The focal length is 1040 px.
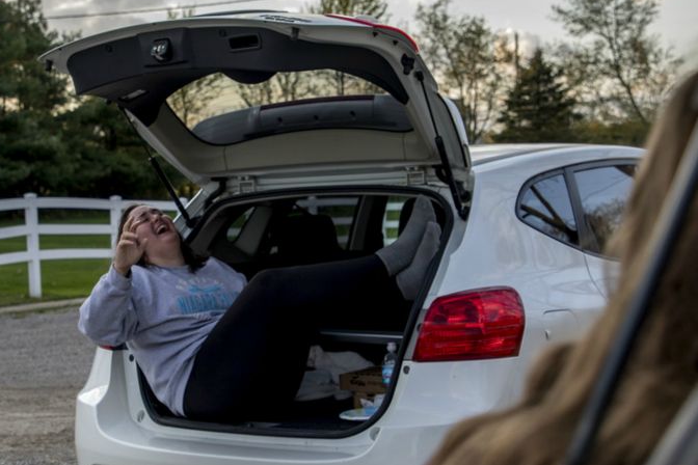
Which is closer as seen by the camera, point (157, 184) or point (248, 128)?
point (248, 128)

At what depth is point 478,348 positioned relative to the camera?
11.5 feet

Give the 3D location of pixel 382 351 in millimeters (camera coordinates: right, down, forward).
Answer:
(167, 588, 5115)

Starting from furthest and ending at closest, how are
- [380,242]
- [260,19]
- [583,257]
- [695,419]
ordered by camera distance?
1. [380,242]
2. [583,257]
3. [260,19]
4. [695,419]

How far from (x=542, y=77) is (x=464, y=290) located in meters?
5.39

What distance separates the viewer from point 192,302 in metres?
4.45

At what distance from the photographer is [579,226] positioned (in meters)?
4.26

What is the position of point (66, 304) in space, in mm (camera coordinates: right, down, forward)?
(-3963, 1016, 14694)

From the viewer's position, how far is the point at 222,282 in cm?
471

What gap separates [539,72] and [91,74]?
16.3 ft

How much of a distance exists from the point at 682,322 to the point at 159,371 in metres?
3.46

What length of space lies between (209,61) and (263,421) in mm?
1510

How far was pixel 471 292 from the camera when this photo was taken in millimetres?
3585

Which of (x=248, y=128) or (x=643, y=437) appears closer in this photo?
(x=643, y=437)

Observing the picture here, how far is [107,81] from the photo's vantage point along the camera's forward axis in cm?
386

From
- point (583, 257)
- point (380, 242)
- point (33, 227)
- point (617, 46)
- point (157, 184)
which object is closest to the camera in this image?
point (617, 46)

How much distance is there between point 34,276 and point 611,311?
1514cm

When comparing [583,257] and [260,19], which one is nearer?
[260,19]

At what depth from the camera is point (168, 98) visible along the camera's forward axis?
443cm

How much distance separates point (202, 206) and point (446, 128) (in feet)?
4.87

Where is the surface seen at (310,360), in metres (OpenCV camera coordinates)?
(-0.19, 0.62, 4.97)

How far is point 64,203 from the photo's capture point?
1601 centimetres

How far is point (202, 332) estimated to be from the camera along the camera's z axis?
4.39m
